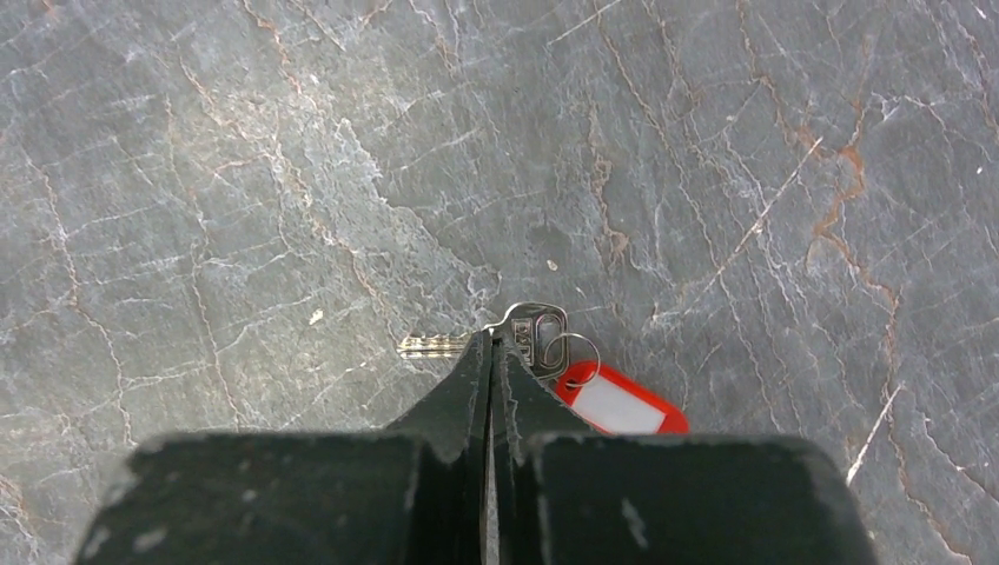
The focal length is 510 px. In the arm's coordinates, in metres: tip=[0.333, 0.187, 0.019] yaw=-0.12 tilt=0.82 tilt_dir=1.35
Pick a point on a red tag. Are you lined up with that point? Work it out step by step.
Red tag: at (622, 409)
Going straight down, the gripper lands at: (488, 334)
Offset right in the image: about 0.041 m
Offset up in the image: about -0.024 m
Image right, in the arm's axes = (cos(yaw), sin(yaw)) = (cos(-0.12), sin(-0.12)) = (0.993, -0.120)
Image up, in the arm's axes = (-sin(yaw), cos(yaw)) = (0.120, 0.993)
Move = offset right * image right + offset up * image up = 0.041 * (0.993, -0.120) + (-0.024) * (0.120, 0.993) = (0.038, -0.029) m
Goal = tip + move = (0.333, 0.187) + (0.038, -0.029) = (0.371, 0.158) m
Distance to move = sqrt(0.038^2 + (-0.029)^2) = 0.048 m
Lined up (within 0.02 m)? 0.048 >= 0.02, so no
